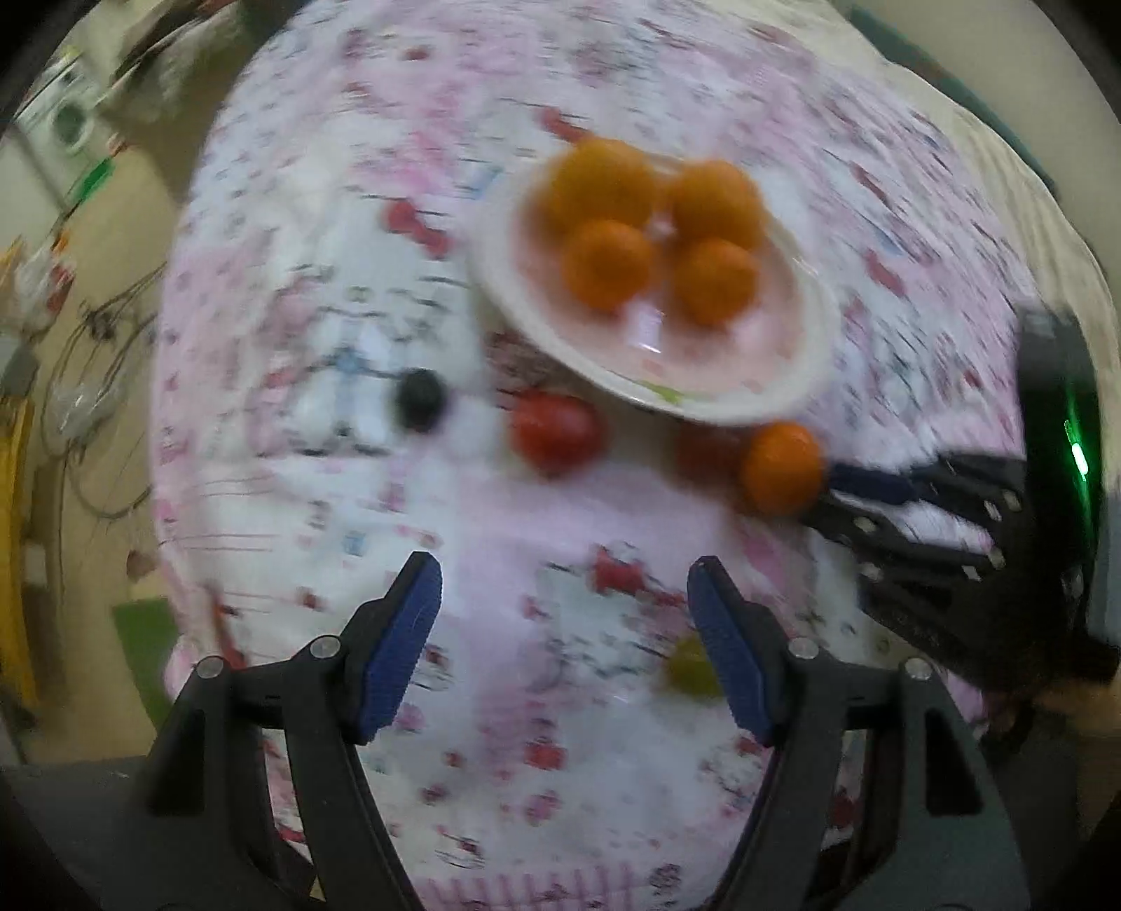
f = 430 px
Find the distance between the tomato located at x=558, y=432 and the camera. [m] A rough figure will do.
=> 0.16m.
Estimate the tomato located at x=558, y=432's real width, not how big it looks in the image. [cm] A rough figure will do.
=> Probably around 4cm.
